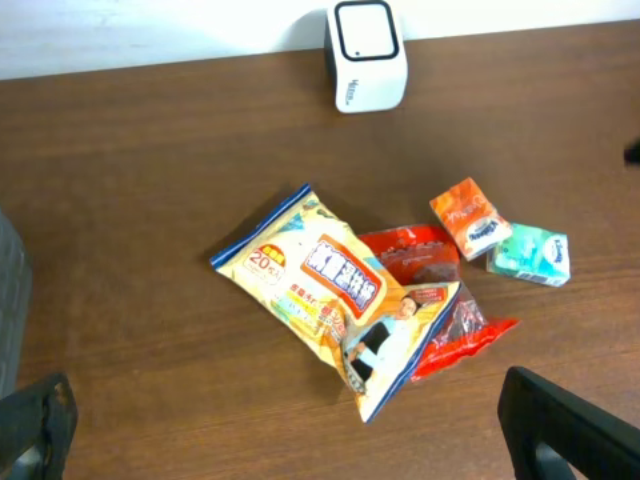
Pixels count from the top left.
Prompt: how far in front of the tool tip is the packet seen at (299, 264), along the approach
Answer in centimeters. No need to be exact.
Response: ~29 cm

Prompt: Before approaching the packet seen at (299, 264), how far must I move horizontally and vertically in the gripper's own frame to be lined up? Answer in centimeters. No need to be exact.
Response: 1 cm to the right, 13 cm down

